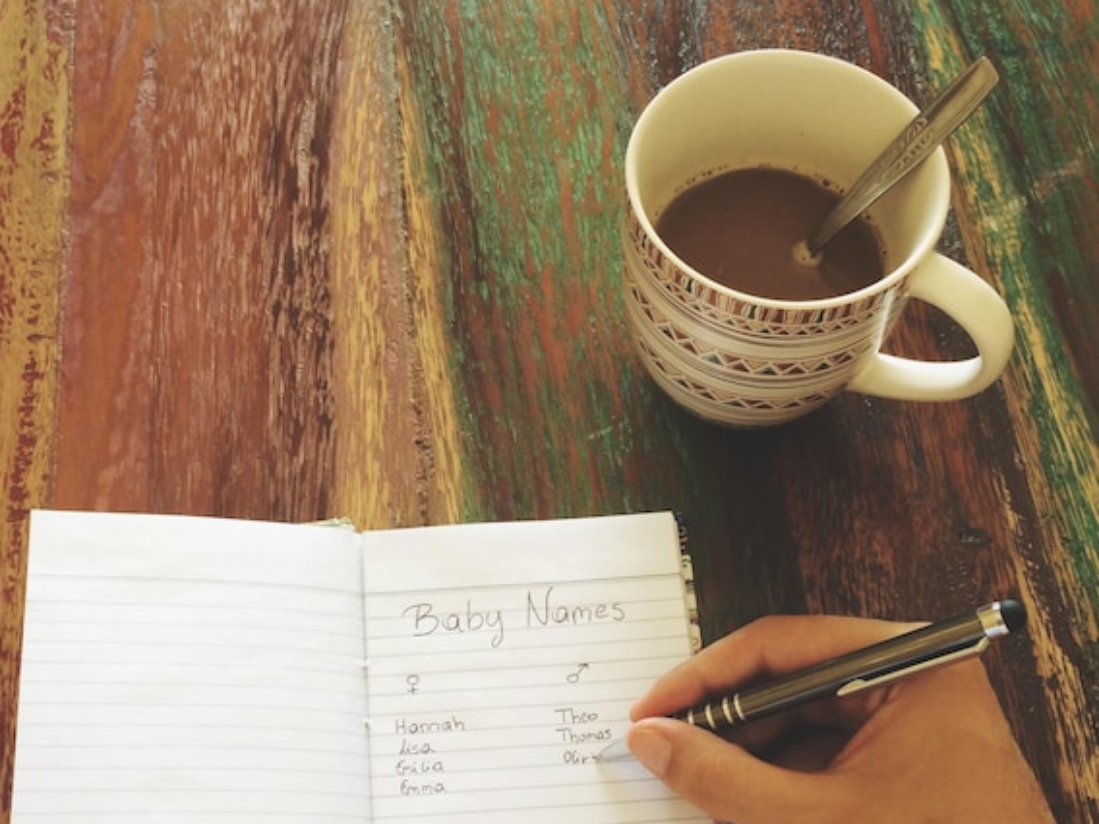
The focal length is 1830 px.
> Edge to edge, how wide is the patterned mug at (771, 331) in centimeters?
9.7 centimeters
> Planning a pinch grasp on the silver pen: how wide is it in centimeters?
1.0 centimeters
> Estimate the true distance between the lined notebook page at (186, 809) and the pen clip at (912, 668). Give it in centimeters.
19.9 centimeters
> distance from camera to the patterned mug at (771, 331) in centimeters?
46.9 centimeters
